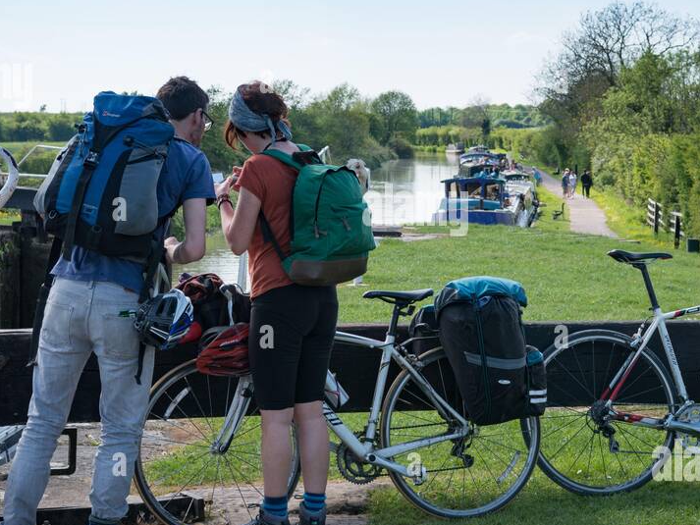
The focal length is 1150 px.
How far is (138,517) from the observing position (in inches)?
219

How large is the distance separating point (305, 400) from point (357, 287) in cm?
1440

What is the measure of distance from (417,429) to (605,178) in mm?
57667

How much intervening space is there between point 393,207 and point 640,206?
12.1 metres

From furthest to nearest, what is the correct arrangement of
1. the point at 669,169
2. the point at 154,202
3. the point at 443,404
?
1. the point at 669,169
2. the point at 443,404
3. the point at 154,202

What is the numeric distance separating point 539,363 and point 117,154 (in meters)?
2.21

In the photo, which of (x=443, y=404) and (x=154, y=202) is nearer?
(x=154, y=202)

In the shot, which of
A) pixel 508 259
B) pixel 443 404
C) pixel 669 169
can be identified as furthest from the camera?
pixel 669 169

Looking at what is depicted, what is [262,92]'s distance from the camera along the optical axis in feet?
16.1

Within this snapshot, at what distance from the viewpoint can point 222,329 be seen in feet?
16.7

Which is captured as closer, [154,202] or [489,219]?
[154,202]

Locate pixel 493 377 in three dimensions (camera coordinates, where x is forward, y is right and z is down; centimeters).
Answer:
(522, 65, 52)

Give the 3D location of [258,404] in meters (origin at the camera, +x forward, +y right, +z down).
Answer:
(4.95, -0.39, 0.61)

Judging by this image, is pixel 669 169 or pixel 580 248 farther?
pixel 669 169

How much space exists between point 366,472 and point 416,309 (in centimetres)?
87

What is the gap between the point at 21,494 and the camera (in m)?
4.69

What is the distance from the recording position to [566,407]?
6097 millimetres

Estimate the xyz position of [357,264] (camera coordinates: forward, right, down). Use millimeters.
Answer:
(4819, 34, 8)

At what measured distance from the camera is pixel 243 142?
16.3ft

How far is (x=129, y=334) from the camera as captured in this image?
460 cm

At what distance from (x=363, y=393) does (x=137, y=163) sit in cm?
173

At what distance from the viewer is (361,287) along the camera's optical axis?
63.8 ft

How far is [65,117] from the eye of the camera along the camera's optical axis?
58295 millimetres
